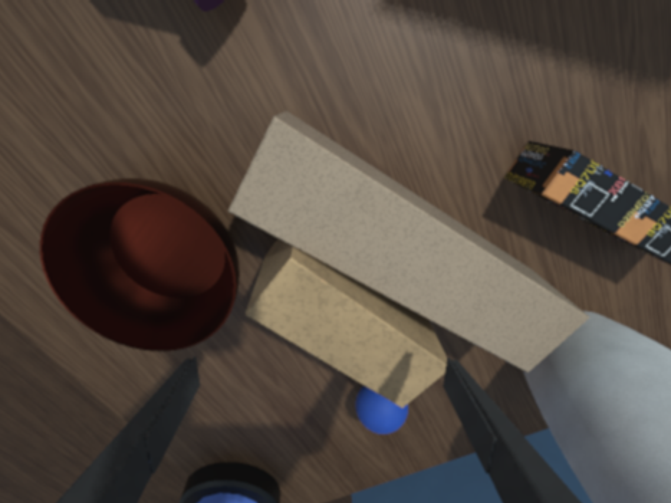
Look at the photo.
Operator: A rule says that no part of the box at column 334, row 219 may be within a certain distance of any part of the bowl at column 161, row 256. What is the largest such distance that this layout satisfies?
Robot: 18 mm.
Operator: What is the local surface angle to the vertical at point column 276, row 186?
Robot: 90 deg.
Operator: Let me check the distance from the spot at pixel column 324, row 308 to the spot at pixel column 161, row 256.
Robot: 116 mm.
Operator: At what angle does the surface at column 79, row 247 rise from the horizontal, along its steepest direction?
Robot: 66 deg.
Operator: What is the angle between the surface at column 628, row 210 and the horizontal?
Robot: 0 deg.
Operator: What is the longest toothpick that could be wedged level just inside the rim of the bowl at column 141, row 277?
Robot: 94 mm.
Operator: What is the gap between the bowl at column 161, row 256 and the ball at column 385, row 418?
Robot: 115 mm.
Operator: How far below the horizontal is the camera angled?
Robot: 67 deg.
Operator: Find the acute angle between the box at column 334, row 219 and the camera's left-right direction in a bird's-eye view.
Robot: 32 deg.
